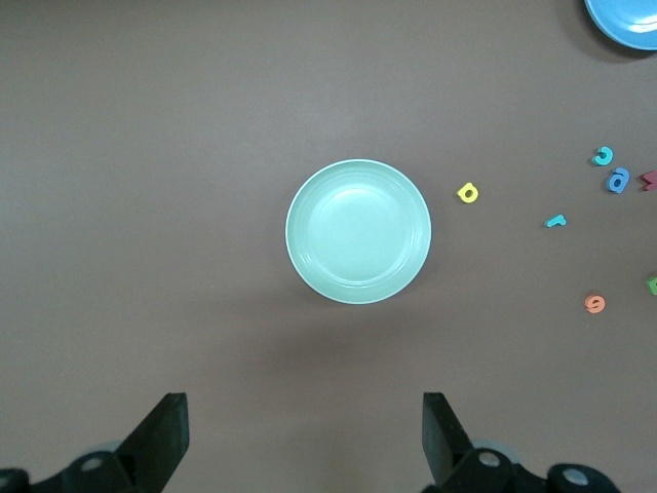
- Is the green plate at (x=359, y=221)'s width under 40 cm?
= Yes
